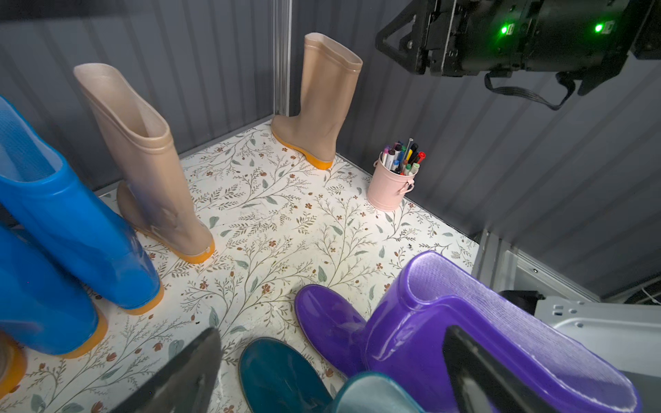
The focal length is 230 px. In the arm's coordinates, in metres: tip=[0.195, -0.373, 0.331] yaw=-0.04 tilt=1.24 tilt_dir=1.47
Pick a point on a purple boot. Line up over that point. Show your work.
Purple boot: at (496, 313)
Where the gripper would land: below the picture
Error right in the picture ~ 0.137 m
Error up in the picture ~ 0.037 m
Picture right, in the arm's axes = (cos(yaw), sin(yaw)) = (cos(-0.04), sin(-0.04)) = (0.999, -0.040)
Picture up, in the arm's axes = (-sin(yaw), cos(yaw)) = (0.040, 0.999)
Move = error right * picture right + error up * picture up = 0.137 * (0.999, -0.040) + 0.037 * (0.040, 0.999) = (0.138, 0.031) m
Target = tip + move = (0.195, -0.373) + (0.138, 0.031) = (0.333, -0.342) m
Length of the move = sqrt(0.138**2 + 0.031**2) = 0.141 m
Lined up already (within 0.02 m)? 0.141 >= 0.02, so no
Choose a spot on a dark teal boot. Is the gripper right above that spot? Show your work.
Dark teal boot: at (282, 375)
Where the gripper would land: below the picture
Error right in the picture ~ -0.018 m
Error up in the picture ~ 0.031 m
Picture right, in the arm's axes = (cos(yaw), sin(yaw)) = (cos(-0.04), sin(-0.04)) = (0.999, -0.040)
Picture up, in the arm's axes = (-sin(yaw), cos(yaw)) = (0.040, 0.999)
Move = error right * picture right + error up * picture up = -0.018 * (0.999, -0.040) + 0.031 * (0.040, 0.999) = (-0.017, 0.032) m
Target = tip + move = (0.195, -0.373) + (-0.017, 0.032) = (0.178, -0.341) m
Length of the move = sqrt((-0.017)**2 + 0.032**2) = 0.036 m
Lined up (within 0.02 m)? 0.036 >= 0.02, so no
